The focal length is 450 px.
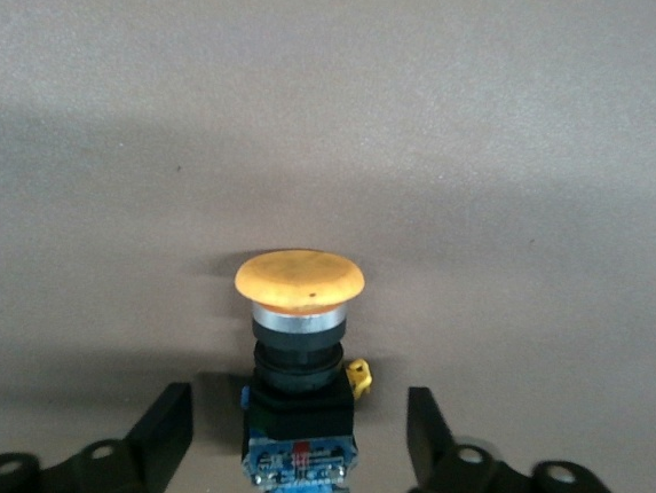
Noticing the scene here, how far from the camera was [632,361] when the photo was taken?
180 millimetres

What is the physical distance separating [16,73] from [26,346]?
3.36 inches

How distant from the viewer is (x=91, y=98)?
13.2 cm

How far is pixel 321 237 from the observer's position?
151 mm

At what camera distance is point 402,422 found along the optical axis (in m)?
0.171

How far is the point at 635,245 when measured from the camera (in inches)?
6.61

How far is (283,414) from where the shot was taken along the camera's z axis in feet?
0.433

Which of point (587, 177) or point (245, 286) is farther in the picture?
point (587, 177)

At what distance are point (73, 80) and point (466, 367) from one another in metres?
0.164

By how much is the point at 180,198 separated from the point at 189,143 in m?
0.018

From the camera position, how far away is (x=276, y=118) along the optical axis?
14.0cm

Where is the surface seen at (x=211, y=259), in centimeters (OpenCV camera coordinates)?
(-3.9, 0.4, 14.7)

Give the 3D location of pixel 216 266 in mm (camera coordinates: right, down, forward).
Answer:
(-37, 7, 148)

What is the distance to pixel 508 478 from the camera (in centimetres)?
10.8

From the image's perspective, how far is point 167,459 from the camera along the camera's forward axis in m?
0.132

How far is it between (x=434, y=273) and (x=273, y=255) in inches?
2.30

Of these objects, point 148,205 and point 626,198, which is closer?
point 148,205

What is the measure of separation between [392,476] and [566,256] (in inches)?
4.30

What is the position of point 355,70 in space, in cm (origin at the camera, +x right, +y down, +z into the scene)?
(0.9, -5.5, 14.0)

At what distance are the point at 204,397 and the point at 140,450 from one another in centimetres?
4.1

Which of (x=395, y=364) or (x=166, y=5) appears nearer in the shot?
(x=166, y=5)
